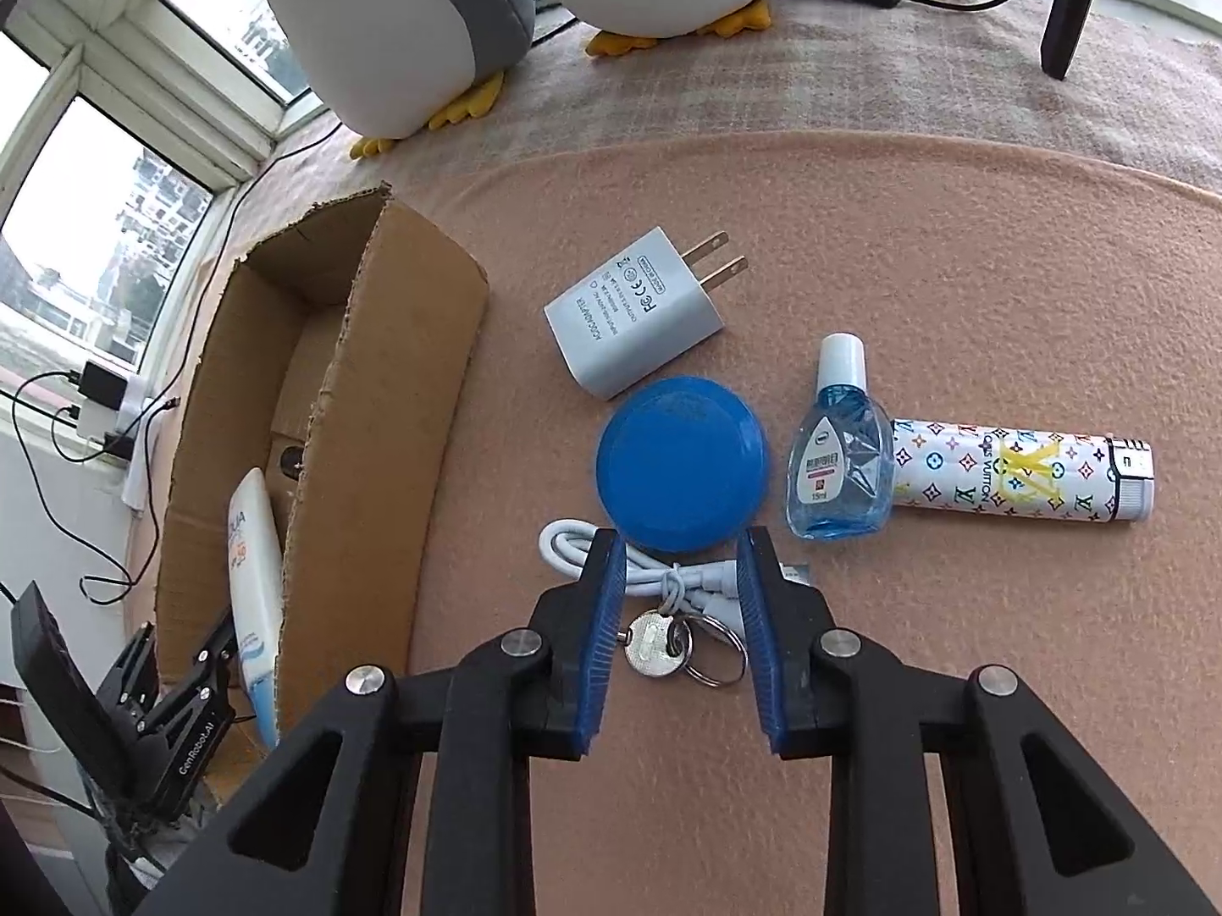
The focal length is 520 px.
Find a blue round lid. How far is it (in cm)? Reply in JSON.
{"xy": [684, 457], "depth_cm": 14.1}
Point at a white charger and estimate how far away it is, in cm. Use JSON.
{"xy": [642, 308], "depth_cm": 14.9}
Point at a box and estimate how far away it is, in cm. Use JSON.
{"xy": [317, 343], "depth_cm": 23.6}
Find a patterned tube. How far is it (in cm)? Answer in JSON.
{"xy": [975, 469], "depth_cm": 11.7}
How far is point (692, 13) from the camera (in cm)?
20.4
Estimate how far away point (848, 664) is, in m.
0.06
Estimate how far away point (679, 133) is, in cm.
20.4
